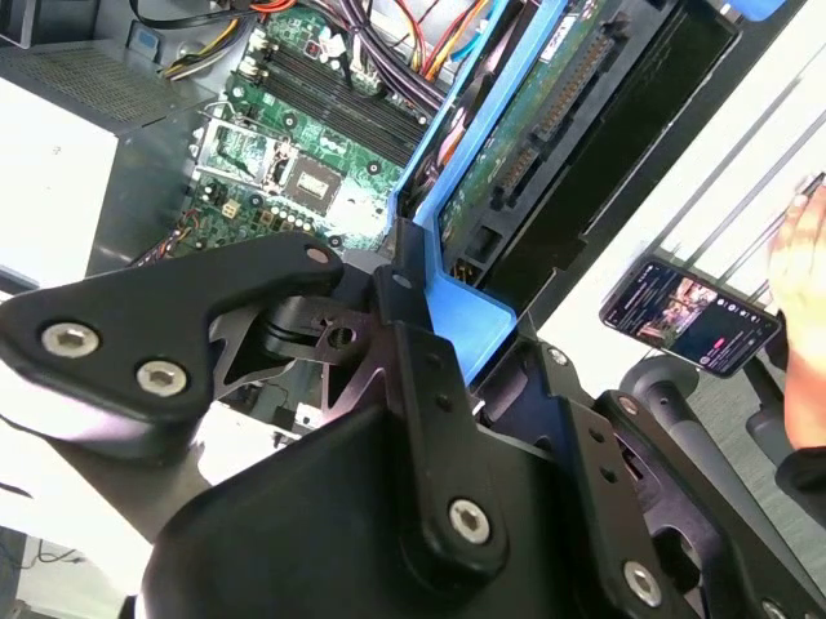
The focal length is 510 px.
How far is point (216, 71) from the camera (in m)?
0.39
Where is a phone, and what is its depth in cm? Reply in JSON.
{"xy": [664, 306], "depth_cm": 47.7}
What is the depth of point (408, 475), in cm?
6.9
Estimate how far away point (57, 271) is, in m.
0.32
